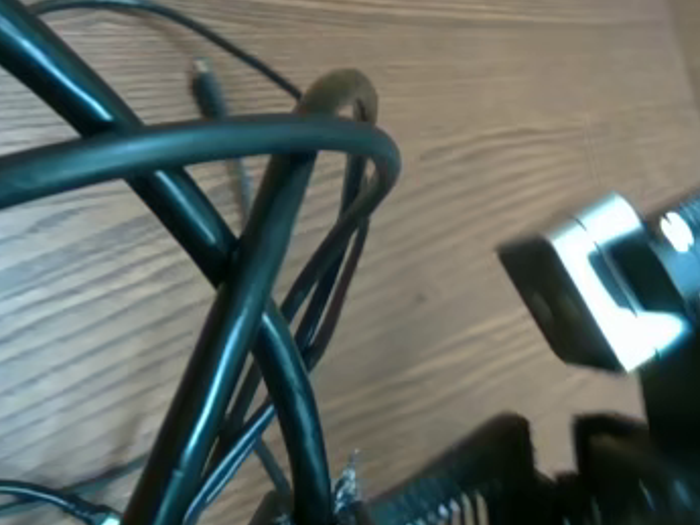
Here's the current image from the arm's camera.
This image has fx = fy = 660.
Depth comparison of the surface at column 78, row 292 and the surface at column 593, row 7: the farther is the surface at column 593, row 7.
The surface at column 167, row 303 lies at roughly 29.0 centimetres from the camera.
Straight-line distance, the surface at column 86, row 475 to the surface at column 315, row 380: 12.0 centimetres.
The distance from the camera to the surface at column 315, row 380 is 33.2 centimetres.
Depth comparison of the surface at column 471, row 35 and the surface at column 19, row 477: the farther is the surface at column 471, row 35.
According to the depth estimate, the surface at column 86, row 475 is 25.3 centimetres from the camera.
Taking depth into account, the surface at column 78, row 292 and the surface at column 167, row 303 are 3.9 centimetres apart.
